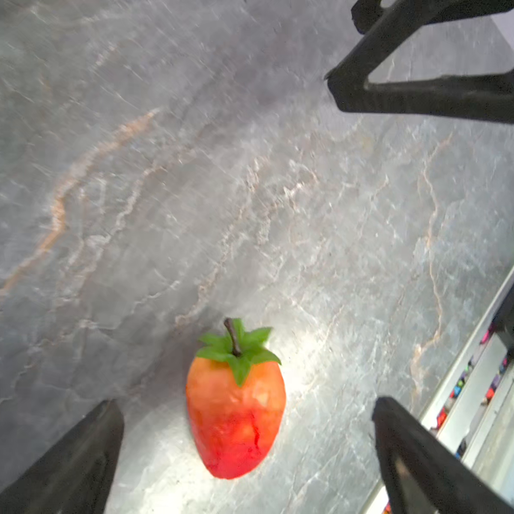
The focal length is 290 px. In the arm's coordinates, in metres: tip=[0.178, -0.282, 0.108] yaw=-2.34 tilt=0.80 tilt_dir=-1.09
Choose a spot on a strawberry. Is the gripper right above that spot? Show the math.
Strawberry: pixel (235, 413)
Where the gripper would land: (205, 394)
Error right in the picture ≈ 0.014 m
Error up in the picture ≈ -0.009 m
Picture right, in the arm's axes = (cos(yaw), sin(yaw)) = (cos(-2.34), sin(-2.34)) = (-0.696, -0.718)
Picture up, in the arm's axes = (-sin(yaw), cos(yaw)) = (0.718, -0.696)
Move = error right × picture right + error up × picture up = 0.014 × (-0.696, -0.718) + (-0.009) × (0.718, -0.696) = (-0.016, -0.004) m
Goal = tip + move = (0.178, -0.282) + (-0.016, -0.004) = (0.162, -0.286) m
Length of the move = √((-0.016)² + (-0.004)²) = 0.016 m
Lined up (within 0.02 m)? 0.016 < 0.02, so yes
